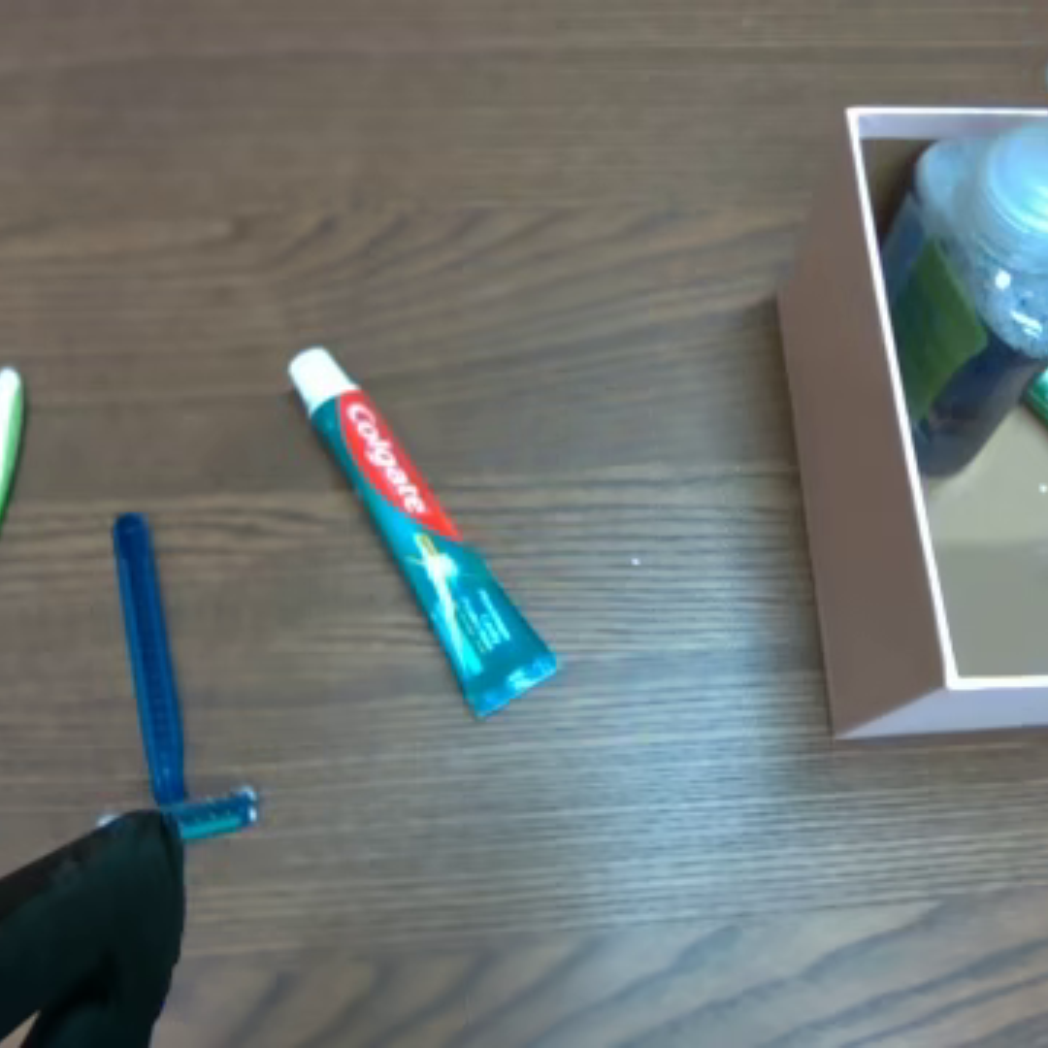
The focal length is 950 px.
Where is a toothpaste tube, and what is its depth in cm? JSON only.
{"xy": [505, 659], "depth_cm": 31.8}
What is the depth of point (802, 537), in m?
0.356
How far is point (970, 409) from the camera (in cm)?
32.0
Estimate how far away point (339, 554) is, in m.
0.336
